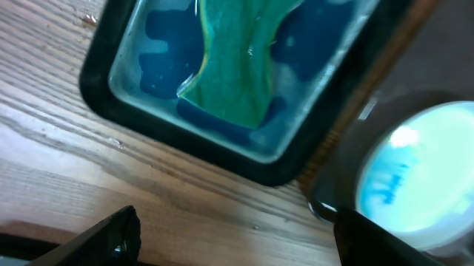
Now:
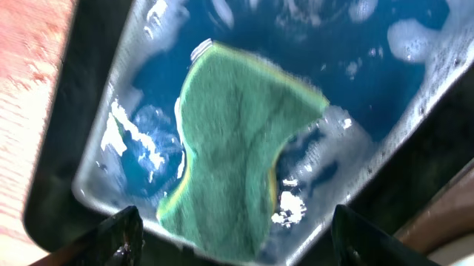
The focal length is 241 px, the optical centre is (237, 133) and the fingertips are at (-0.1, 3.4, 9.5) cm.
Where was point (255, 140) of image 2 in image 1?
[258, 17]
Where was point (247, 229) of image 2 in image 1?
[253, 96]
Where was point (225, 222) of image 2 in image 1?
[237, 86]
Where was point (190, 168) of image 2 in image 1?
[209, 46]
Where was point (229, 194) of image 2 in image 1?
[240, 62]
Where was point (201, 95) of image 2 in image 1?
out of view
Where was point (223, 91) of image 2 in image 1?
out of view
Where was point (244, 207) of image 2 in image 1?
[250, 79]
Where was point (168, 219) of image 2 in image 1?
[191, 91]
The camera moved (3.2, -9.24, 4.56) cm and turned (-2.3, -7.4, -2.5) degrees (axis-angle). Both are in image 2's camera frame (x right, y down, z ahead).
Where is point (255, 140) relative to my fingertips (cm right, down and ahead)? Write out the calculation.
Match in image 1: (258, 17)
Lens distortion: small
Without the rotation = (258, 17) rotated by (2.3, 7.4, 2.5) degrees = (296, 4)
Shift in y = 4 - 140 = -136 px
Pixels from centre = 4 - 133 = -129 px
Depth = (focal length * move down - pixels from centre * move ahead) / shift = (241 * (-9.24) - (-129) * 4.56) / (-136) = (-2226.84 - (-588.24)) / (-136) = -1638.6 / (-136) = 12.0 cm
Right of the camera = (x - centre x) * depth / focal length = (255 - 237) * 12.0 / 241 = 0.9 cm
Down from the camera = (y - centre y) * depth / focal length = (140 - 133) * 12.0 / 241 = 0.3 cm
From the fingertips = (right, down, depth) - fingertips = (0.9, 0.3, 12.0) - (-0.1, 3.4, 9.5) = (1.0, -3.1, 2.5) cm
If I closed now, would that point be between the fingertips? no
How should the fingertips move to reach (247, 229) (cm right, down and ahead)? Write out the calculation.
Match in image 1: (253, 96)
Lens distortion: small
Without the rotation = (253, 96) rotated by (2.3, 7.4, 2.5) degrees = (287, 87)
Shift in y = 87 - 229 = -142 px
Pixels from centre = 87 - 133 = -46 px
Depth = (focal length * move down - pixels from centre * move ahead) / shift = (241 * (-9.24) - (-46) * 4.56) / (-142) = (-2226.84 - (-209.76)) / (-142) = -2017.08 / (-142) = 14.2 cm
Right of the camera = (x - centre x) * depth / focal length = (247 - 237) * 14.2 / 241 = 0.6 cm
Down from the camera = (y - centre y) * depth / focal length = (229 - 133) * 14.2 / 241 = 5.7 cm
From the fingertips = (right, down, depth) - fingertips = (0.6, 5.7, 14.2) - (-0.1, 3.4, 9.5) = (0.7, 2.3, 4.7) cm
If I closed now, would that point be between the fingertips? no
